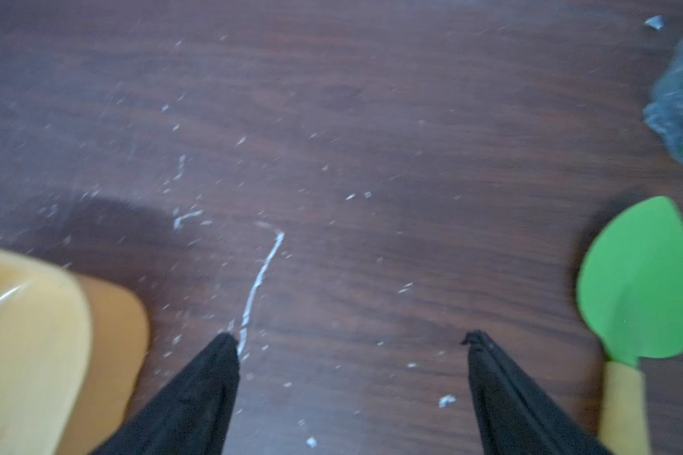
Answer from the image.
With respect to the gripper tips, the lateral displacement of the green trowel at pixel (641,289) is 210 mm right.
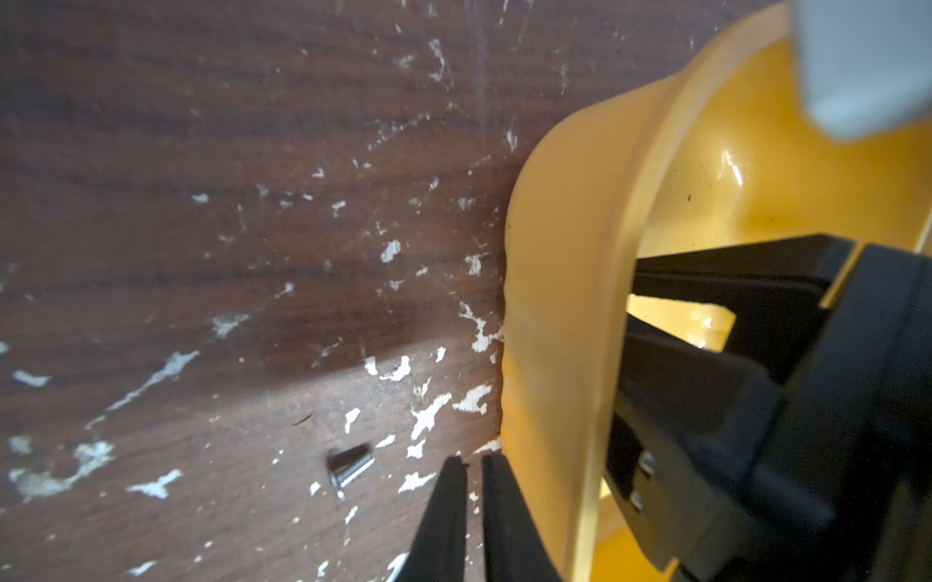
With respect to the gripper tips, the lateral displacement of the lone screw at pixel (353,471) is 43 mm left.
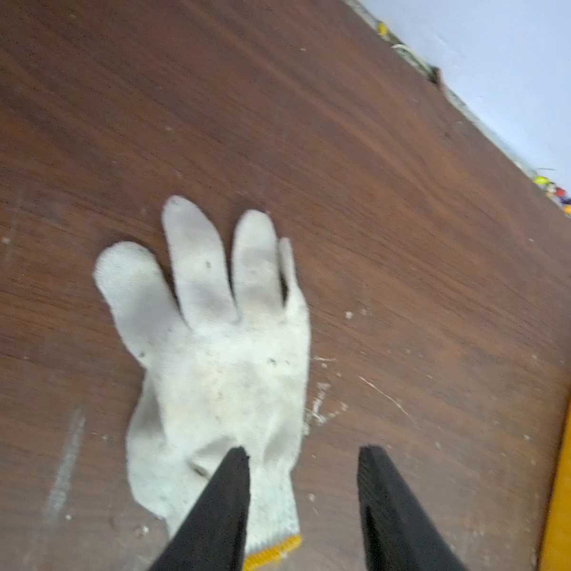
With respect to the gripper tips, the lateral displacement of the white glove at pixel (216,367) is 48 mm left.
